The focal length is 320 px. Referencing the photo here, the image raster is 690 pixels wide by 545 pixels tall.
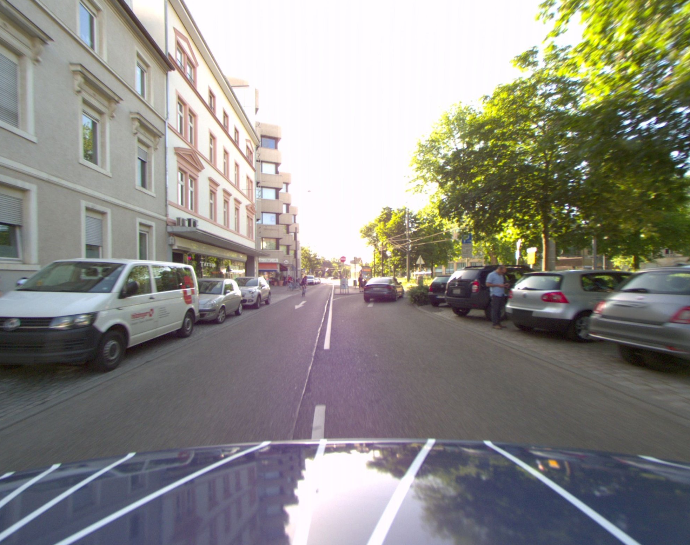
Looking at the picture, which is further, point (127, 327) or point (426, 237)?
point (426, 237)

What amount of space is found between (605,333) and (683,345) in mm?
1076

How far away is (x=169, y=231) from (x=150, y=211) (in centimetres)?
142

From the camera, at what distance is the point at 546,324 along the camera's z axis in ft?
22.1

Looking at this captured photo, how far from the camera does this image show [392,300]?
17.6 meters

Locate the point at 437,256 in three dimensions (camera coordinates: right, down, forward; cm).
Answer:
(1724, -295, 6211)

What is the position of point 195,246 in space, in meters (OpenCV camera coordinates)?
(-8.57, -1.50, 17.64)

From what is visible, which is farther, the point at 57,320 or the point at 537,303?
the point at 537,303

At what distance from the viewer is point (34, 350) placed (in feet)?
13.5

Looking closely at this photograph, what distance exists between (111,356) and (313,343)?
13.9ft

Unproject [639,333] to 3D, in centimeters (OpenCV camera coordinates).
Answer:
(411, 86, 477)

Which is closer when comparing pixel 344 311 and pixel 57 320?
pixel 57 320

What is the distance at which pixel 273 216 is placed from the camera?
4937cm

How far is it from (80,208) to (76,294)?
6.60m

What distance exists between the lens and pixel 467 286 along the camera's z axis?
9821 mm

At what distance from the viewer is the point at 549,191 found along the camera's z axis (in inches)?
440

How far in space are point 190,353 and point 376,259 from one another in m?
65.8

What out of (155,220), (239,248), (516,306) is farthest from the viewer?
(239,248)

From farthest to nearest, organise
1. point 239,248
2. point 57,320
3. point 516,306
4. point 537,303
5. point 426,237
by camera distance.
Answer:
1. point 426,237
2. point 239,248
3. point 516,306
4. point 537,303
5. point 57,320

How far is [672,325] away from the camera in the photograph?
4.47 m

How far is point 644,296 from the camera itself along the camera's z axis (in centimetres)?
506

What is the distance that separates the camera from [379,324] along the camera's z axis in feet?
35.1

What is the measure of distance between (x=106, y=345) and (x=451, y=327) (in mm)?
8541
